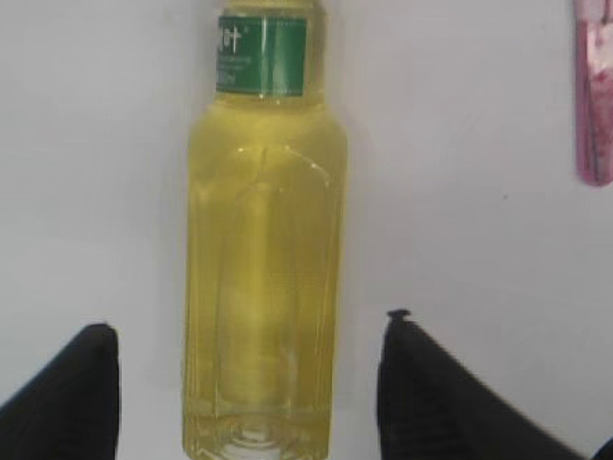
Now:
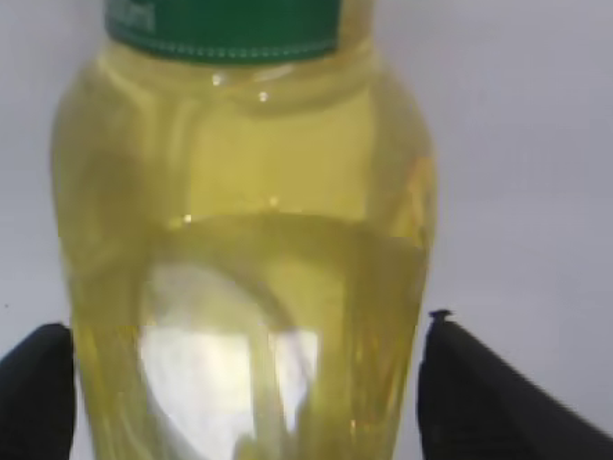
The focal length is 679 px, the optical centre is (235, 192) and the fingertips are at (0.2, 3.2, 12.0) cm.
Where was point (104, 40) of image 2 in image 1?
[214, 92]
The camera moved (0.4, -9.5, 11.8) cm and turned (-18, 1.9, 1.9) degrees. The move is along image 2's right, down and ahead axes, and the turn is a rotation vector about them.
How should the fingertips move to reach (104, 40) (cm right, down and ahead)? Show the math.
In image 1: (214, 92)
Lens distortion: small
With the camera's turn undone = (214, 92) rotated by (18, -1.9, -1.9) degrees = (180, -144)
Shift in y = -144 - 40 = -184 px
Pixels from centre = -144 - 192 = -336 px
Depth = (focal length × move down - pixels from centre × move ahead) / shift = (679 × (-9.5) - (-336) × 11.8) / (-184) = (-6450.5 - (-3964.8)) / (-184) = -2485.7 / (-184) = 13.5 cm
Right of the camera = (x - centre x) × depth / focal length = (104 - 235) × 13.5 / 679 = -2.6 cm
Down from the camera = (y - centre y) × depth / focal length = (40 - 192) × 13.5 / 679 = -3.0 cm
From the fingertips = (right, down, depth) - fingertips = (-2.6, -3.0, 13.5) - (0.2, 3.2, 12.0) = (-2.8, -6.2, 1.5) cm
Would closing now pinch that exact spot? no
